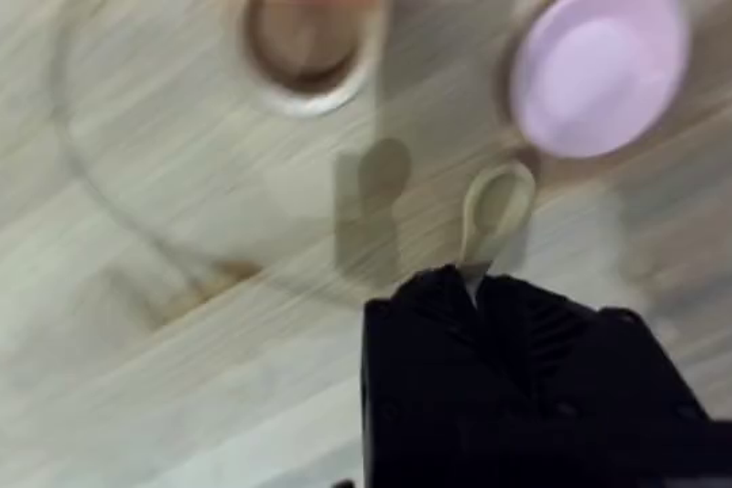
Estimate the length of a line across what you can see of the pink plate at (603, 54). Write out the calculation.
Physical size ≈ 8.1 cm
Edges: (513, 78), (681, 78)
Apparent size = 681 − 513 = 168 px
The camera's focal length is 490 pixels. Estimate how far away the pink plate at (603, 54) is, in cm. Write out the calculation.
Depth = focal length × physical size ÷ apparent size = 490 × 8.1 ÷ 168 = 23.6 cm
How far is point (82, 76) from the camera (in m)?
0.231
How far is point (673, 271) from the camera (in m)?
0.293
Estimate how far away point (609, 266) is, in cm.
28.9
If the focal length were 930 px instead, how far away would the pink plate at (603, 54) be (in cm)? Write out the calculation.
Depth = focal length × physical size ÷ apparent size = 930 × 8.1 ÷ 168 = 44.8 cm
